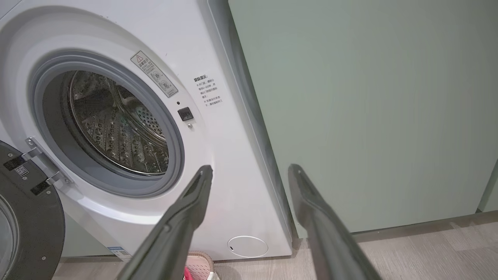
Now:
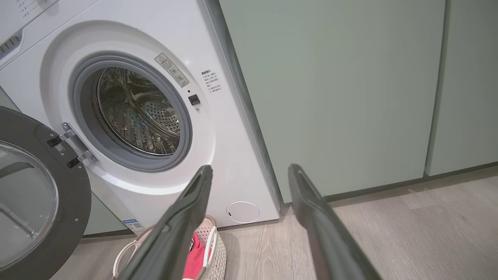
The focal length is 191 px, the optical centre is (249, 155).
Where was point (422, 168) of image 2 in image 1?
[477, 203]
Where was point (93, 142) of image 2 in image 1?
[64, 162]
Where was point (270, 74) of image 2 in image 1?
[291, 81]
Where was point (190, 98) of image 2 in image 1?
[179, 111]
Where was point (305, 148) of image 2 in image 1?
[332, 177]
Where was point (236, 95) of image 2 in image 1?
[243, 109]
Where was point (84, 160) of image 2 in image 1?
[55, 182]
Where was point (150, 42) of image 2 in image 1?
[124, 36]
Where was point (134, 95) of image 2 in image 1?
[123, 99]
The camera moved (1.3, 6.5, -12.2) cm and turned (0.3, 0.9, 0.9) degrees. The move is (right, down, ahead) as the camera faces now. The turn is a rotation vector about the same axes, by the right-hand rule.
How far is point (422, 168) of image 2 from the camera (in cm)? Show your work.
Match in image 1: (477, 203)
Lens distortion: too large to triangulate
Depth by eye ≈ 52.9 cm
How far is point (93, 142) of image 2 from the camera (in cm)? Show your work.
Match in image 1: (64, 162)
Lens distortion: too large to triangulate
Depth by eye ≈ 56.8 cm
